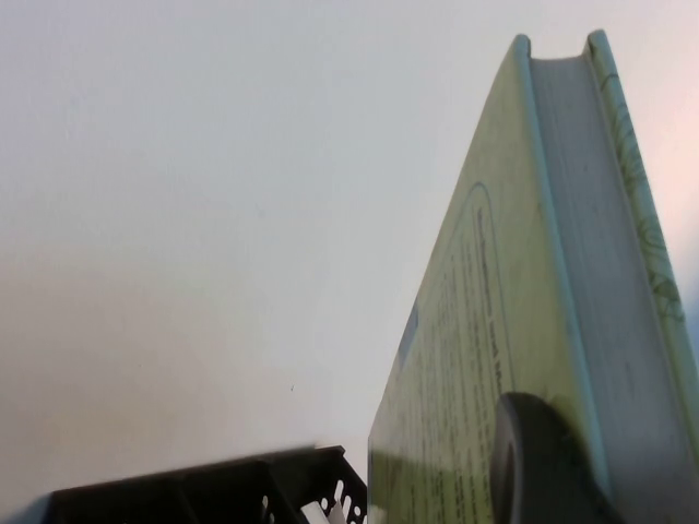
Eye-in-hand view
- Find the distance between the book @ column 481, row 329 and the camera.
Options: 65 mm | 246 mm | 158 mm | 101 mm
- 158 mm
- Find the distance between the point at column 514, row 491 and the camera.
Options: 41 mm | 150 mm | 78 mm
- 78 mm
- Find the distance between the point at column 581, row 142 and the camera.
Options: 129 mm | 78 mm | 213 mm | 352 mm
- 129 mm
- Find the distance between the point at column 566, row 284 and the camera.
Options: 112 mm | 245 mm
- 112 mm
